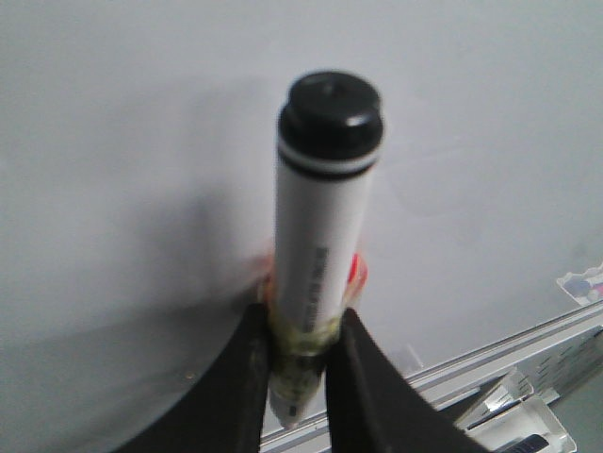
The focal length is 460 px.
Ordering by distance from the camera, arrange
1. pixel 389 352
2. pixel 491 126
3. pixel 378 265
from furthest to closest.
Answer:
1. pixel 389 352
2. pixel 378 265
3. pixel 491 126

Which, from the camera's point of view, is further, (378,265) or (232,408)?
(378,265)

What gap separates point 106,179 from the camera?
0.255ft

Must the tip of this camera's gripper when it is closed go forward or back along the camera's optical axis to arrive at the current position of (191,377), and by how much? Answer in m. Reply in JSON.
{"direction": "forward", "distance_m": 0.025}

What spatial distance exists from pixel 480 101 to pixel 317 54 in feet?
0.163

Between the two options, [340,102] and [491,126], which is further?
[491,126]

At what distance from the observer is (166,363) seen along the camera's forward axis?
0.129m

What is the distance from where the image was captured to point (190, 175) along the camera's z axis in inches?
3.35

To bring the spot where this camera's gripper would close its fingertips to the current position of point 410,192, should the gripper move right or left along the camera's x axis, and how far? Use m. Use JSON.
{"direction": "right", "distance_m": 0.029}

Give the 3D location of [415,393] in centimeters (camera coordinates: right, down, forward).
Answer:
(1.9, 3.1, 7.8)

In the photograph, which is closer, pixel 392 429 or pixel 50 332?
pixel 392 429

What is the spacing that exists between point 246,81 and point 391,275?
0.317 feet

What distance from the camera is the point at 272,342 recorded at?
10.4 centimetres

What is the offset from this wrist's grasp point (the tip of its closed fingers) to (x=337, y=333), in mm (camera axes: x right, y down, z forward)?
(8, -7, -18)

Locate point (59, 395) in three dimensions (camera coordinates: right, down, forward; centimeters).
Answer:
(-6.0, 4.6, 11.6)

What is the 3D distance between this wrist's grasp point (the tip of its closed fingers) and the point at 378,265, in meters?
0.041

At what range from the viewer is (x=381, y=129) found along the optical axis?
67 mm

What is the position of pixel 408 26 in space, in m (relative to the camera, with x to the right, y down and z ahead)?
(0.019, -0.032, 0.084)

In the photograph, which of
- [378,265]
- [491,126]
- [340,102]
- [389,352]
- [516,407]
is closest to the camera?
[340,102]

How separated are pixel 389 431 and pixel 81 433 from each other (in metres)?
0.107

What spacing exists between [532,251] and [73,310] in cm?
18.1

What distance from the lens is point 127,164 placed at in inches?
3.05

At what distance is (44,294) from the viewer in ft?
0.294

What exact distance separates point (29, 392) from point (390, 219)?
0.098m

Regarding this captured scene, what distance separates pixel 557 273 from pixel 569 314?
5.24 inches

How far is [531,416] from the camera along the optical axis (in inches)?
27.55

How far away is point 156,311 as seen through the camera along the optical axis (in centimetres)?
11.0
